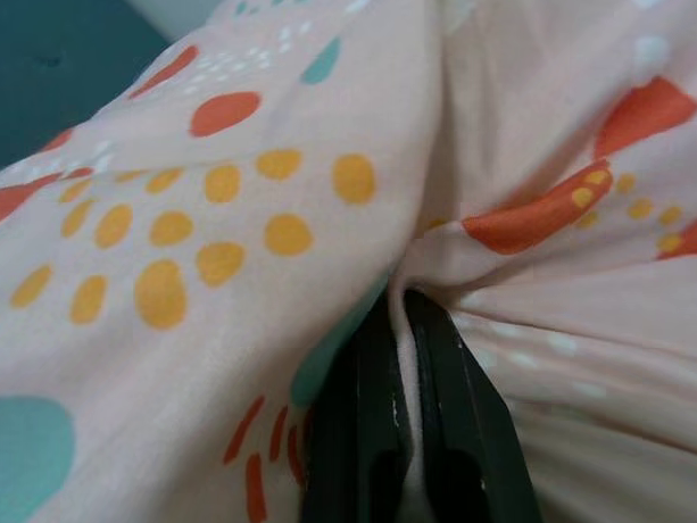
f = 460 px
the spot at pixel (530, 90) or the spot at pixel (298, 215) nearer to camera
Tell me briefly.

I'd say the spot at pixel (298, 215).

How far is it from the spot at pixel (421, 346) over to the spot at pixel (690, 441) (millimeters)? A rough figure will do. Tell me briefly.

About 45 mm.

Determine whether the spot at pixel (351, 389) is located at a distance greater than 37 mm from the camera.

Yes

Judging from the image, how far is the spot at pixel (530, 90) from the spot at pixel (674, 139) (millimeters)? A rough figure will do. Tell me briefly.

31 mm

